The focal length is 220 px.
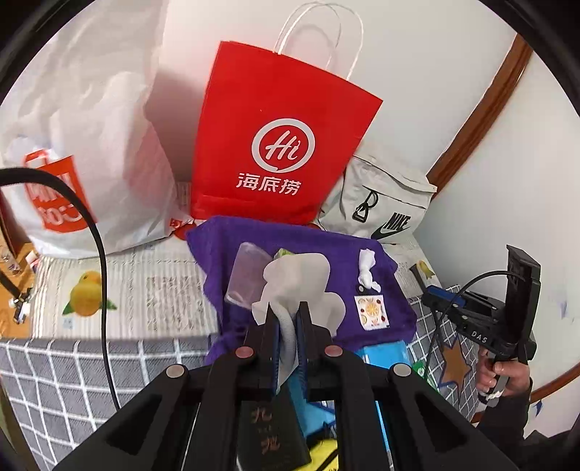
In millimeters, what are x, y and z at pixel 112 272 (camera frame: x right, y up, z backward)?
(-238, -28, -236)

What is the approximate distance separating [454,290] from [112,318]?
0.74 m

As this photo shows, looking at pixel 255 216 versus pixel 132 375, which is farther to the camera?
pixel 255 216

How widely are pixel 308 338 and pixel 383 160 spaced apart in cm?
39.2

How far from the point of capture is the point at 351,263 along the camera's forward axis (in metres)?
0.41

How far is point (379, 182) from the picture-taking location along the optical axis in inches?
15.01

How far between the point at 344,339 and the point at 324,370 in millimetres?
266

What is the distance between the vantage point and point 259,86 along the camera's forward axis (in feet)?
0.64

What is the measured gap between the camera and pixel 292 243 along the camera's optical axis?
375 millimetres

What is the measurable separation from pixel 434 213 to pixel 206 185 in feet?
2.48

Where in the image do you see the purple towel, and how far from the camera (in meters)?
(326,246), 0.404 meters

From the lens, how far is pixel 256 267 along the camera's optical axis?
312 mm

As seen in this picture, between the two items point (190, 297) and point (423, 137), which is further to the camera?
point (423, 137)

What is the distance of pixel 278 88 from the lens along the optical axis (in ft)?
0.67

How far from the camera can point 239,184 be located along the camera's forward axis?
30.9cm

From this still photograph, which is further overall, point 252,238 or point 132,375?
point 252,238

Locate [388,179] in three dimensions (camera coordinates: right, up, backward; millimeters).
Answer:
(199, 140, -385)

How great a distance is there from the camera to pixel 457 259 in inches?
24.11
